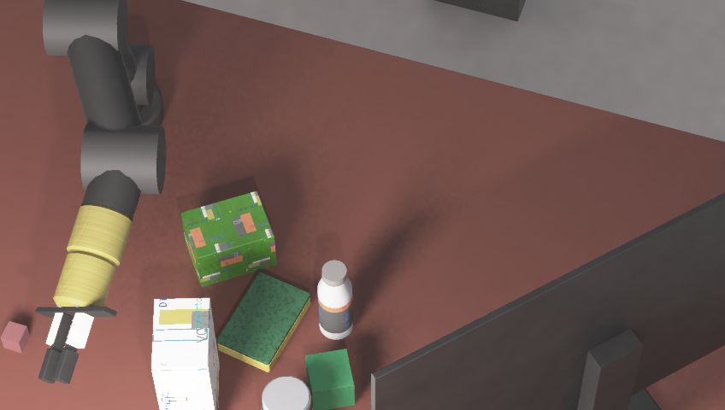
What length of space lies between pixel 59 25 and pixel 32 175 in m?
0.36

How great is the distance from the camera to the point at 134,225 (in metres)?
2.48

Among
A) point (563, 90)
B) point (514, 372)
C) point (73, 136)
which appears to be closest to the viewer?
point (514, 372)

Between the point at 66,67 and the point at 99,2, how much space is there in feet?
1.38

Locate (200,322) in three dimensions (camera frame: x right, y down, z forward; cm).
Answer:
(-18.9, 13.7, 221.5)

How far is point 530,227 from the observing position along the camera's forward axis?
8.121ft

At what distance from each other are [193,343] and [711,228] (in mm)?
617

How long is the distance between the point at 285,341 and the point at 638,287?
54.3 cm

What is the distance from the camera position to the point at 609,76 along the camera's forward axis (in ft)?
11.62

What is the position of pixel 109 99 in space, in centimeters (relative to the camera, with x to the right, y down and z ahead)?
(-29.4, -12.3, 220.2)

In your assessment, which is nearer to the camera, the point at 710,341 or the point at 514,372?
the point at 514,372

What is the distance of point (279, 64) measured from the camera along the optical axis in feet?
8.62

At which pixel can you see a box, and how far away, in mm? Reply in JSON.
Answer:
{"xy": [229, 238], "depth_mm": 2386}

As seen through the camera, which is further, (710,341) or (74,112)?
(74,112)

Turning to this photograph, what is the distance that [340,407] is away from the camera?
91.73 inches

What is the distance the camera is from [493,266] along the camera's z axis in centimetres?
244.3

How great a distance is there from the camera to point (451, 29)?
3608 millimetres

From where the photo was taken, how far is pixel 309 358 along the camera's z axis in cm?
231.0

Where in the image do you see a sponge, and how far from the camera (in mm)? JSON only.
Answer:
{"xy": [263, 322], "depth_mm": 2370}
